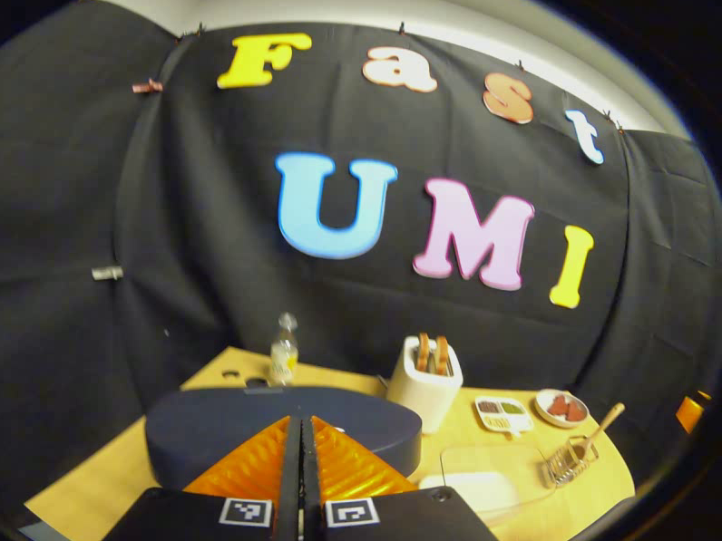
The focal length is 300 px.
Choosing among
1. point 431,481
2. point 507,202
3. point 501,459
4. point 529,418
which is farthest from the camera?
point 507,202

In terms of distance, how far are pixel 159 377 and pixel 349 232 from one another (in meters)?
0.796

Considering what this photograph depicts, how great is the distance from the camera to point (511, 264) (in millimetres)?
758

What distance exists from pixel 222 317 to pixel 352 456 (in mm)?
773

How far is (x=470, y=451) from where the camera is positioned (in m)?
0.457

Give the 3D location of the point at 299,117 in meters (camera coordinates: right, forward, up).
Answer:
(-0.148, 0.716, 0.506)

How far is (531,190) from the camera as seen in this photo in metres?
0.731

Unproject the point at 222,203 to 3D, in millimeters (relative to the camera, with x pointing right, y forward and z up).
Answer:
(-375, 723, 222)

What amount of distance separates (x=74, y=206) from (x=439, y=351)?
0.974 m

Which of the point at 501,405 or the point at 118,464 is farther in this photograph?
the point at 501,405

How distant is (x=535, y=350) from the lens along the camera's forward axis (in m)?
0.743

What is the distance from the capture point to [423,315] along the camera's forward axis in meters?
0.766

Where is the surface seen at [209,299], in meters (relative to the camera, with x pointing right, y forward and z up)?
(-0.434, 0.747, -0.091)

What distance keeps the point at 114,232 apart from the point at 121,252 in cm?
7.7

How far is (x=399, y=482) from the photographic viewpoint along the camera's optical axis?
7.1 centimetres

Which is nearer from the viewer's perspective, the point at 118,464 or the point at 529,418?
the point at 118,464

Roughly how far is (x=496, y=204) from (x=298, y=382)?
760 millimetres

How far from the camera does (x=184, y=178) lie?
0.699 metres

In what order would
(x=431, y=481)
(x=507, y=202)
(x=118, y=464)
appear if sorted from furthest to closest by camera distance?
1. (x=507, y=202)
2. (x=431, y=481)
3. (x=118, y=464)

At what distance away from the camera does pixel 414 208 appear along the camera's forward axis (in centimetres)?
75.0

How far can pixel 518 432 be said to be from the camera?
510 mm

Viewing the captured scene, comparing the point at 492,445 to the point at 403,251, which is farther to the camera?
the point at 403,251

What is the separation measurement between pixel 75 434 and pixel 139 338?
44.7cm
